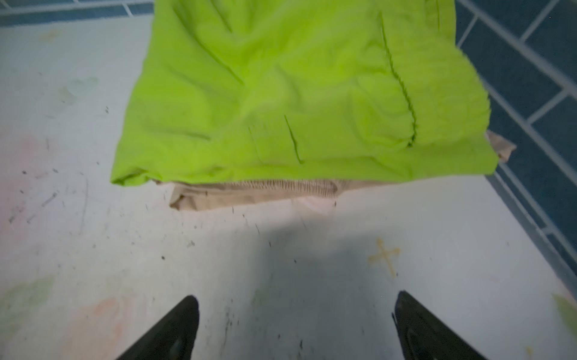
| up-down alignment to the beige shorts at <249, 193>, tool frame | 0.8 cm up |
| the beige shorts at <249, 193> depth along approach from the fingertips | 8.6 cm |
| the beige shorts at <249, 193> lateral offset from jaws | 3.3 cm to the left |
